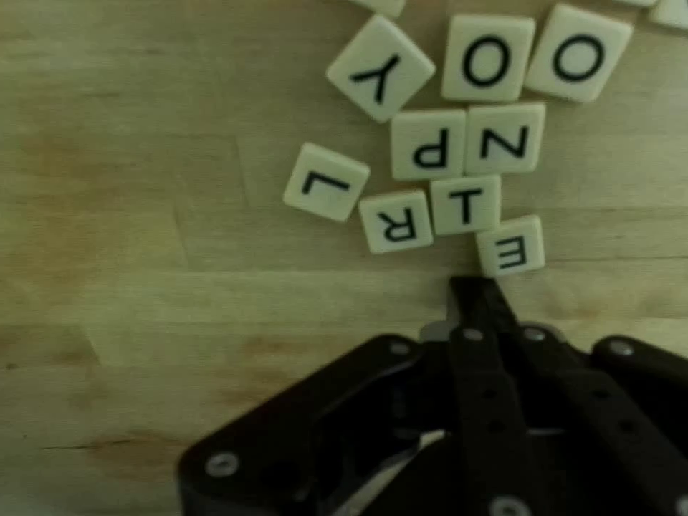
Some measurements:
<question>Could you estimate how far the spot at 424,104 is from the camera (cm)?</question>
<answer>12.7 centimetres.</answer>
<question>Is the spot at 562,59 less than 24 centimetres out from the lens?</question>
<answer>Yes.</answer>
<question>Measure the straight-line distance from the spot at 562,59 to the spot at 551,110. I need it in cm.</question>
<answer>1.5 centimetres.</answer>
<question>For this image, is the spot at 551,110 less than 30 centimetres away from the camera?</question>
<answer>Yes.</answer>
